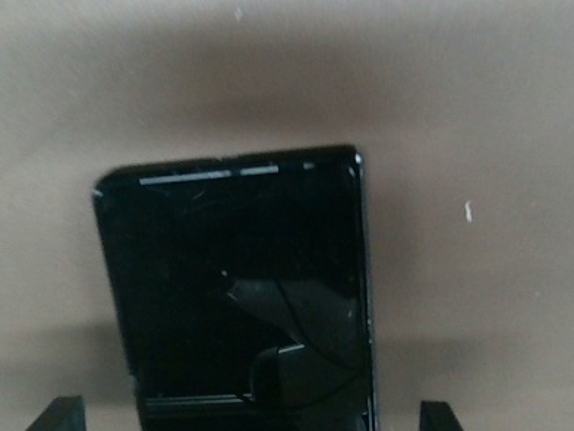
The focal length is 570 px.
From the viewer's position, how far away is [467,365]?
0.579 ft

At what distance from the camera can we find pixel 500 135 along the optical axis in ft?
0.503

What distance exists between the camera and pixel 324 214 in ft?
0.487

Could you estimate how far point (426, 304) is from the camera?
0.169 m

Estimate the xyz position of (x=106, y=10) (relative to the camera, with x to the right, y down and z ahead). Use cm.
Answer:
(-4.6, -5.2, 14.2)

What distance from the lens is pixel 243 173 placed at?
14.5 cm

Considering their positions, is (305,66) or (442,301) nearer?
(305,66)

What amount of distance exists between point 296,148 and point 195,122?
0.092 ft

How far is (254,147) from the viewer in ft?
0.505

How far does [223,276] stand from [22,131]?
6.6cm

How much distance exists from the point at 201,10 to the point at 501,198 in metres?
0.096

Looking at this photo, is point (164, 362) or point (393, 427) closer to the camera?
point (164, 362)

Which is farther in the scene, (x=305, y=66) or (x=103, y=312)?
(x=103, y=312)

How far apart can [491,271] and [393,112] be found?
57 millimetres

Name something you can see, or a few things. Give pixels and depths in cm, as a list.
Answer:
- phone [240, 352]: 16.2 cm

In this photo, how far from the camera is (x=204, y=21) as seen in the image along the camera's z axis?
0.143m

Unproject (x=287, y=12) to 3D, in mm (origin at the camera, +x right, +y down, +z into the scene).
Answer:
(0, -52, 143)

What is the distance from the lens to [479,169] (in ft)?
0.513
